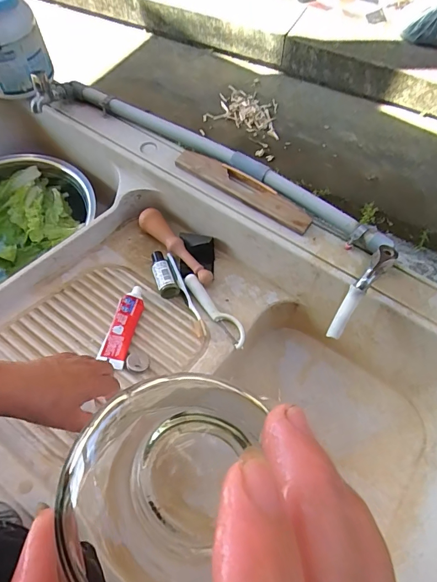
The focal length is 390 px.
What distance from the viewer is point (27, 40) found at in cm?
70.7

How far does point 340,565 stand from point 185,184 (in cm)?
64.9

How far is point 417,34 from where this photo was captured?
6.717 ft

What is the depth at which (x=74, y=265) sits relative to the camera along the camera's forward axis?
27.22 inches

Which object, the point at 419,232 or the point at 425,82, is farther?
the point at 425,82

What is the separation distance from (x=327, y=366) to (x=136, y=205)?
1.574 feet

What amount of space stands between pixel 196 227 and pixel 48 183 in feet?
1.253

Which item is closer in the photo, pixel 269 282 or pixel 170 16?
pixel 269 282

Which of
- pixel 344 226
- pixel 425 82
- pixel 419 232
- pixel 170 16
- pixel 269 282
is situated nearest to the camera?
pixel 344 226

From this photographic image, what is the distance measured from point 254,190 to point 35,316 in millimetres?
410

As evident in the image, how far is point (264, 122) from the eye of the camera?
6.850 feet

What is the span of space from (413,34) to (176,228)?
2.111m

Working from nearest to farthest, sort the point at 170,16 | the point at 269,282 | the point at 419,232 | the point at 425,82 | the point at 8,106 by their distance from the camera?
1. the point at 269,282
2. the point at 8,106
3. the point at 419,232
4. the point at 425,82
5. the point at 170,16

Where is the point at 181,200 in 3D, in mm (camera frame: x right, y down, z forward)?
(-67, -163, 699)

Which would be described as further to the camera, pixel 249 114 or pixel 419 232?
pixel 249 114

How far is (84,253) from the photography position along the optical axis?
0.706 meters

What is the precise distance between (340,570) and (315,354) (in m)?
0.687

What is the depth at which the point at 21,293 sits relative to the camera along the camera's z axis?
2.040ft

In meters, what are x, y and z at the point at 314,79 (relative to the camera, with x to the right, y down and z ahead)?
(0.539, -1.183, 2.160)

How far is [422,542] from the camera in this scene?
50.6cm

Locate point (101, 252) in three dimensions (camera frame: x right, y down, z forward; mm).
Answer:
(-219, -72, 724)

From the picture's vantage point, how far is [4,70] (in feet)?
2.406

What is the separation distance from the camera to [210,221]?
686 mm
